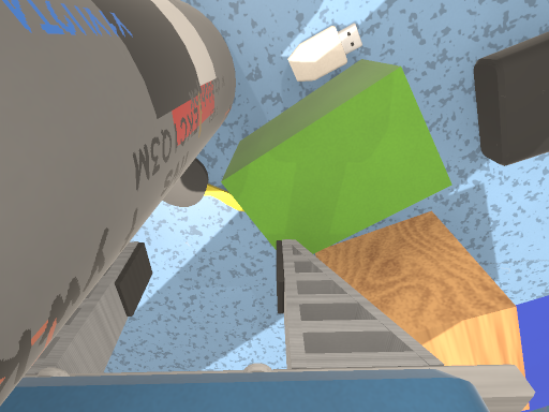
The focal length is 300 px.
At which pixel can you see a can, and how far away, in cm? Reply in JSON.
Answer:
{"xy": [91, 145], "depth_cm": 3.0}

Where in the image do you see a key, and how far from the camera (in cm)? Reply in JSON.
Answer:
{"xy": [196, 189], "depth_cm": 14.2}

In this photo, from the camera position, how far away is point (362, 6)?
0.357ft

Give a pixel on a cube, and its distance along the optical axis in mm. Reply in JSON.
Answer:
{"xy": [432, 291], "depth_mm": 110}

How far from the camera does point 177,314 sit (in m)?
0.186

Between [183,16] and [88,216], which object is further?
[183,16]

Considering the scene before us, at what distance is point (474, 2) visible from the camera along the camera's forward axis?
0.107 metres

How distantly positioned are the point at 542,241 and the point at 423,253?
79mm

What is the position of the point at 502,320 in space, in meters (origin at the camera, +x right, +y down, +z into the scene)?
(0.073, 0.037, 0.096)

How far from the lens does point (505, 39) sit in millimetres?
112

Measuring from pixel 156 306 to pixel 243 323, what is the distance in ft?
0.180

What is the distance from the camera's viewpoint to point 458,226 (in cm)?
15.1

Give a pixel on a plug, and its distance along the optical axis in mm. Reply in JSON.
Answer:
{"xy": [324, 53], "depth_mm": 111}

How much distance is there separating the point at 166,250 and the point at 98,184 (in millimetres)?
141

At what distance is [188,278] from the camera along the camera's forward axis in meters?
0.172

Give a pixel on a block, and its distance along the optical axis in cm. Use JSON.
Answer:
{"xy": [338, 160], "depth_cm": 8.9}

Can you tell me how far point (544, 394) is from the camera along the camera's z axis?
214 millimetres

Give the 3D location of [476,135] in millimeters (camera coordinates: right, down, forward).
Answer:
(87, -30, 129)

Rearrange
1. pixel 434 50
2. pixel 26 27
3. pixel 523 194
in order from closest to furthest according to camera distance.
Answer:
pixel 26 27
pixel 434 50
pixel 523 194

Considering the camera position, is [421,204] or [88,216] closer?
[88,216]

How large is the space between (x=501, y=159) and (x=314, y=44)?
0.279ft

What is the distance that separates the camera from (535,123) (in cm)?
10.9
